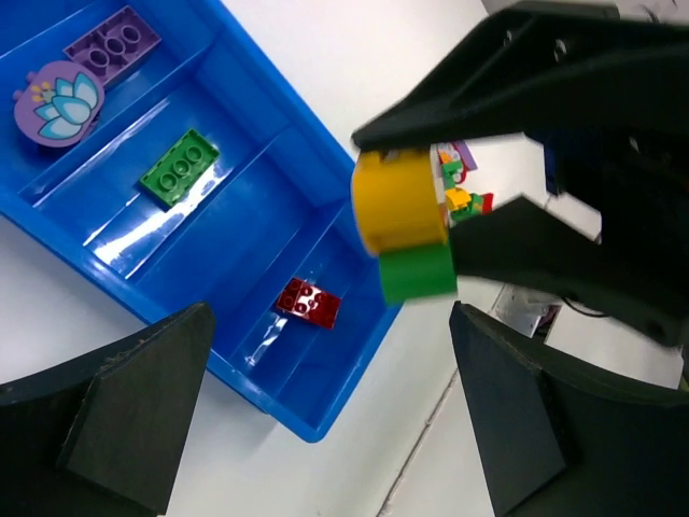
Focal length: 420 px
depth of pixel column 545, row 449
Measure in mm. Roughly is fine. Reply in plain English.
From where the picture was taken, pixel column 545, row 449 is about 79 mm away.

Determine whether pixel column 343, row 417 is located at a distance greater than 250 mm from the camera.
yes

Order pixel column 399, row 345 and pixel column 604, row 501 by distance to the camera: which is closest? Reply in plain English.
Between pixel column 399, row 345 and pixel column 604, row 501, the lens is nearest to pixel column 604, row 501.

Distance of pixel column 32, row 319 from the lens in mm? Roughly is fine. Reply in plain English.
Pixel column 32, row 319 lies at roughly 285 mm from the camera.

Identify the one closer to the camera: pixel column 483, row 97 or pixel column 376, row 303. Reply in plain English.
When pixel column 483, row 97 and pixel column 376, row 303 are compared by distance to the camera, the closer is pixel column 483, row 97.

